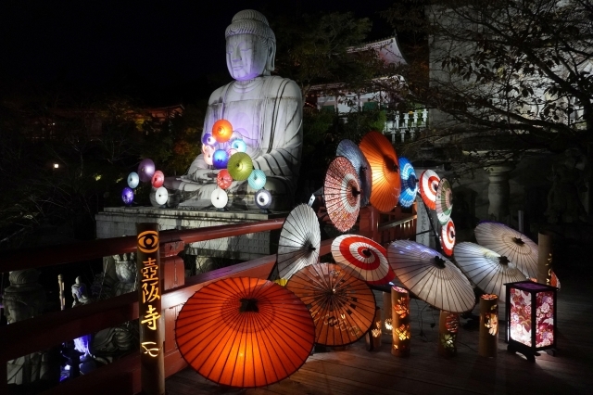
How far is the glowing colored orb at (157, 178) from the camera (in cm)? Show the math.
Edge pixels: (157, 170), (157, 188)
True size ≈ 36.0 cm
Size in pixels = 188 - 170 = 18 px
Focal length ≈ 440 px
Depth = focal length · true size / size in pixels = 440 · 36.0 / 18 = 880.0 cm
